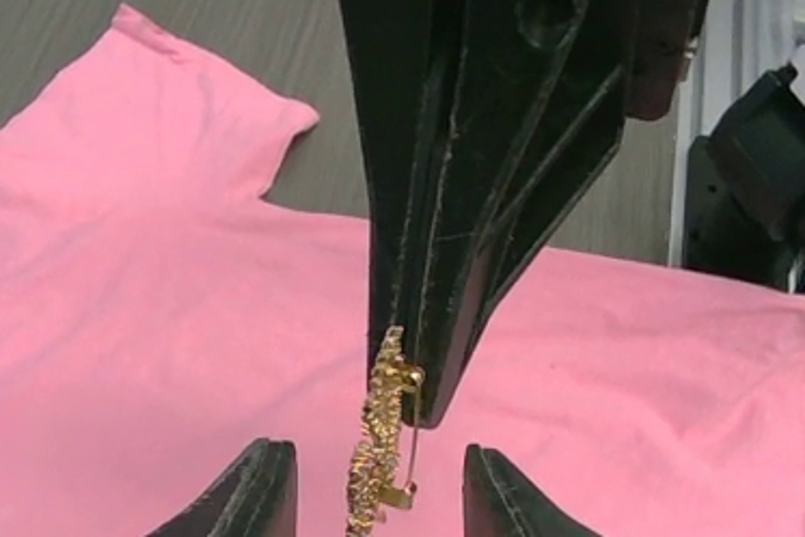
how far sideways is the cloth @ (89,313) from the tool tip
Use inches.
left 7.3 inches
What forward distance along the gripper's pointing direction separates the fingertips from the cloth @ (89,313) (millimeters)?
approx. 275 millimeters
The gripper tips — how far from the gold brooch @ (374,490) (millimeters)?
approx. 5 millimeters
